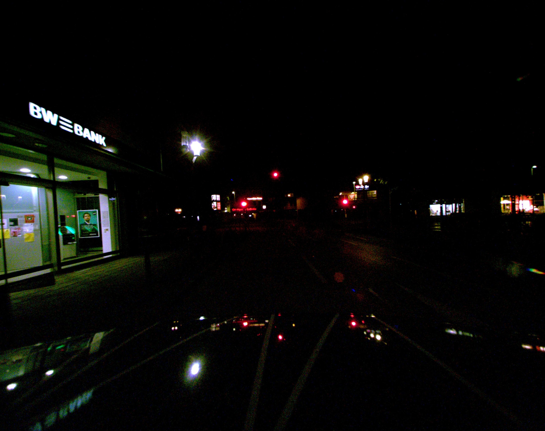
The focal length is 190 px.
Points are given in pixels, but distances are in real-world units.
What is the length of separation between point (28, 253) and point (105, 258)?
2274mm

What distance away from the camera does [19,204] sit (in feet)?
21.3

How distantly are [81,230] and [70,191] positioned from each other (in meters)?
3.59

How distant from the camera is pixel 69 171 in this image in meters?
6.68

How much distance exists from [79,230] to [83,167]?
3790 millimetres

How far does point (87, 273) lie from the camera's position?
6.05 meters

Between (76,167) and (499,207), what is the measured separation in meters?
57.7

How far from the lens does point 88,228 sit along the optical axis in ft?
28.0

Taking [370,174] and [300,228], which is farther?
[370,174]

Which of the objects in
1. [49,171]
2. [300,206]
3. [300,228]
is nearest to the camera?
[49,171]

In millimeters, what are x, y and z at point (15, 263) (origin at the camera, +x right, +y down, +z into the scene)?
(-8640, 1518, 6411)

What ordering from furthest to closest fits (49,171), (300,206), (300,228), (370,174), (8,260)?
(300,206), (370,174), (300,228), (8,260), (49,171)

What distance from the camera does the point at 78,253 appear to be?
8.87 m

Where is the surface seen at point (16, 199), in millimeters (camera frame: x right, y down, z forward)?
(-8669, -624, 6456)

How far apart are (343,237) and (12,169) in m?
15.0

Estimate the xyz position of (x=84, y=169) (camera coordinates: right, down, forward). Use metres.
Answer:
(-6.39, -1.64, 6.47)

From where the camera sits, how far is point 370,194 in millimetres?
43261

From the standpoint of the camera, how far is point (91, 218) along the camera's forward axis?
8468 mm

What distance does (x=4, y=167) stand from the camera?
18.0ft

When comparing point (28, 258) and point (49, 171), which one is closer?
point (49, 171)

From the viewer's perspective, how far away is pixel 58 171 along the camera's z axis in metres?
6.36

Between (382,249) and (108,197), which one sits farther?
(382,249)

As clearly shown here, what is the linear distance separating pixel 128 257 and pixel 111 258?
81 centimetres
